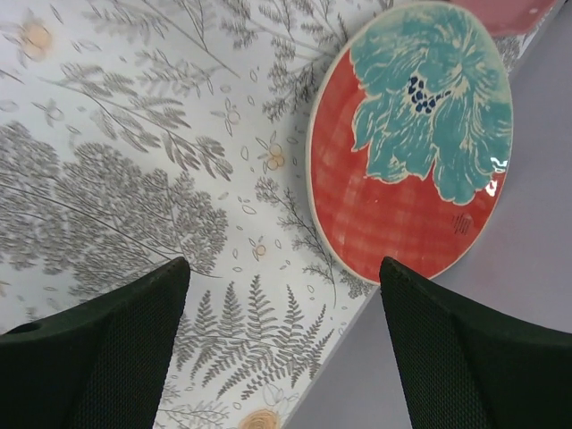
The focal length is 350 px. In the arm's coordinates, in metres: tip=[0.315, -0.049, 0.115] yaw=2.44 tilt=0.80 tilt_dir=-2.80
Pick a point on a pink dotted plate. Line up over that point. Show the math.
Pink dotted plate: at (503, 17)
Going straight down, the gripper lands at: (216, 220)
Gap right in the picture ≈ 0.252 m
Gap up in the picture ≈ 0.159 m
Picture right, in the arm's axes = (cos(yaw), sin(yaw)) = (cos(2.44), sin(2.44)) = (-0.764, 0.645)
Picture up, in the arm's axes = (-sin(yaw), cos(yaw)) = (-0.645, -0.764)
Move = gap right · picture right + gap up · picture up = 0.252 · (-0.764, 0.645) + 0.159 · (-0.645, -0.764) = (-0.295, 0.041) m
Target = tip + move = (0.315, -0.049) + (-0.295, 0.041) = (0.020, -0.008) m
Distance to move = √((-0.295)² + 0.041²) = 0.298 m
Lined up to begin with (within 0.02 m)? 0.298 ≥ 0.02, so no
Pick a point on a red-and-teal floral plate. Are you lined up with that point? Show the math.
Red-and-teal floral plate: at (409, 134)
Going straight down, the gripper lands at: (216, 220)
Gap right in the picture ≈ 0.156 m
Gap up in the picture ≈ 0.059 m
Picture right, in the arm's axes = (cos(yaw), sin(yaw)) = (cos(2.44), sin(2.44)) = (-0.764, 0.645)
Picture up, in the arm's axes = (-sin(yaw), cos(yaw)) = (-0.645, -0.764)
Move = gap right · picture right + gap up · picture up = 0.156 · (-0.764, 0.645) + 0.059 · (-0.645, -0.764) = (-0.157, 0.056) m
Target = tip + move = (0.315, -0.049) + (-0.157, 0.056) = (0.158, 0.007) m
Distance to move = √((-0.157)² + 0.056²) = 0.167 m
Lined up (within 0.02 m)? 0.167 ≥ 0.02, so no
